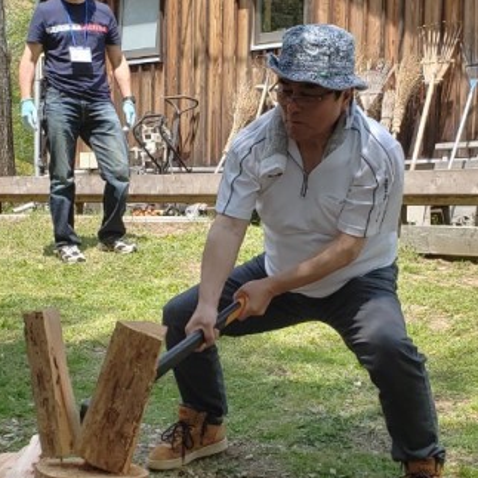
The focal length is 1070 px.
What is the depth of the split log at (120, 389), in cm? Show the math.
Opposite edges: (139, 322), (97, 472)
Actual span ≈ 41.2 cm
Span in the image = √((139 - 97)² + (472 - 322)²) = 156 px
Distance = focal length · actual span / span in the image = 1070 · 41.2 / 156 = 282.6 cm
